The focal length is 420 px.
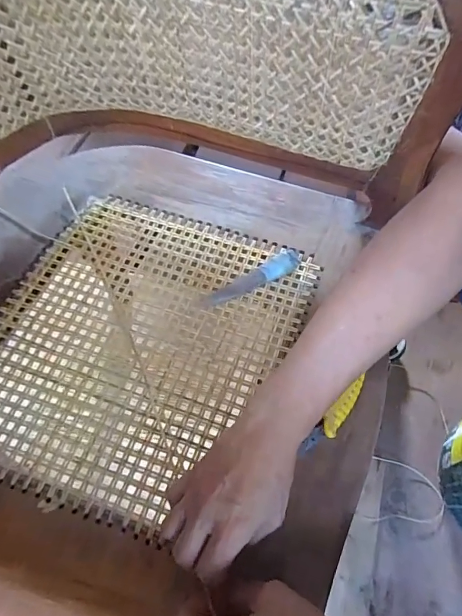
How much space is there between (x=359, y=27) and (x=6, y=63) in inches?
13.89

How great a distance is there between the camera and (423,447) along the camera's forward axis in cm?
76.4

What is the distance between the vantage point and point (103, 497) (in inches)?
15.81

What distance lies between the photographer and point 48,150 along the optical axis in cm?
60.1

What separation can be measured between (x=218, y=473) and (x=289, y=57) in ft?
1.21

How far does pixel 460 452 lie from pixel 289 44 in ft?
2.01

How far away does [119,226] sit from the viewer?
547 millimetres

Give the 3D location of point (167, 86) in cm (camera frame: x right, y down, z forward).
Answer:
(-6.4, -24.3, 47.1)

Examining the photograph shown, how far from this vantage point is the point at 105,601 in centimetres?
36.0

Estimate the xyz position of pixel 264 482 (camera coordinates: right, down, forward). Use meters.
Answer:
(0.031, 0.138, 0.330)

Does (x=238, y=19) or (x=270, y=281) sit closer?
(x=238, y=19)

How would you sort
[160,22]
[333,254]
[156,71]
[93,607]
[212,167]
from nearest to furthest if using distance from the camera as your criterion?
[93,607]
[160,22]
[156,71]
[333,254]
[212,167]

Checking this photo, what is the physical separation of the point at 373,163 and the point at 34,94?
0.38m

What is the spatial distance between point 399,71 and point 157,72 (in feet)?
0.83

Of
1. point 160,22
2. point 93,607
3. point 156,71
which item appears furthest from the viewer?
point 156,71

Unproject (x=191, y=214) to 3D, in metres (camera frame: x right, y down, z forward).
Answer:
(-0.045, -0.121, 0.554)

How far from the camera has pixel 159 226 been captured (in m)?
0.54

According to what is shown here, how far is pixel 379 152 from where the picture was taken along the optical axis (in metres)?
0.43

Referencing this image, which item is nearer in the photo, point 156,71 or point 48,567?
point 48,567

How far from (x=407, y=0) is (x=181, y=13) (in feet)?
0.67

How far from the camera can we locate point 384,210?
490 mm

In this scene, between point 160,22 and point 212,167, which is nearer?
point 160,22

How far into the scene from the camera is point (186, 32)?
410 mm
